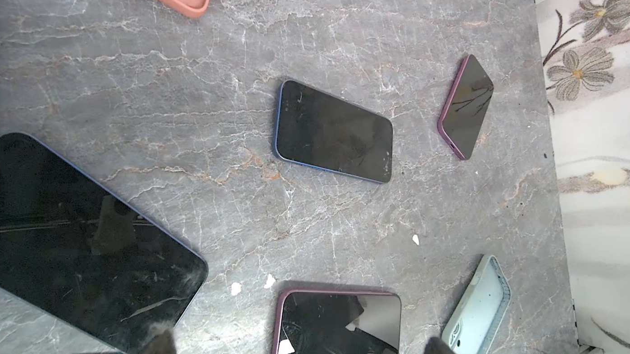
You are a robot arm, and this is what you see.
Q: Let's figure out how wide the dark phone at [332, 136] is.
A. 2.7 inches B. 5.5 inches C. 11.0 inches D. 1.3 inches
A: A
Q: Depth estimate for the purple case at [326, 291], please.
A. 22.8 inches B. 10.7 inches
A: B
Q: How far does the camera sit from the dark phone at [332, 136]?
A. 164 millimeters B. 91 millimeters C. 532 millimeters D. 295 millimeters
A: D
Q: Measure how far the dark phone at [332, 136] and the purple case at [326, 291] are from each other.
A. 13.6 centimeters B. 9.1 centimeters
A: A
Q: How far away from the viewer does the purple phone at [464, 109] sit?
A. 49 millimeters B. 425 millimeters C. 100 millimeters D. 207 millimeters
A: B
